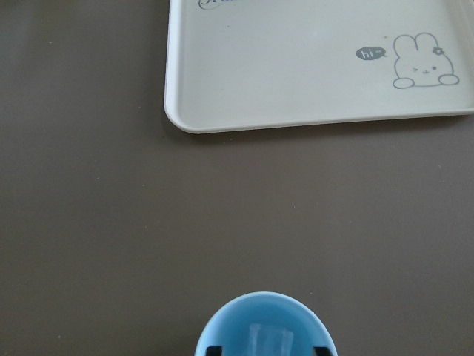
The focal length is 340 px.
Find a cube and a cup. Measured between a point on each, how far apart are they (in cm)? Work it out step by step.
Cube: at (268, 343), depth ≈ 23.7 cm
Cup: at (223, 334), depth ≈ 21.8 cm
Offset across the image ≈ 3.4 cm
Depth offset = 23.7 − 21.8 = 1.9 cm
Straight-line distance = √(offset across the image² + depth offset²) = √(3.4² + 1.9²) = 3.9 cm
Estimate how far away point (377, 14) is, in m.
0.354
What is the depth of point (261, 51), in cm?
35.1
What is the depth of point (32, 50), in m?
0.382
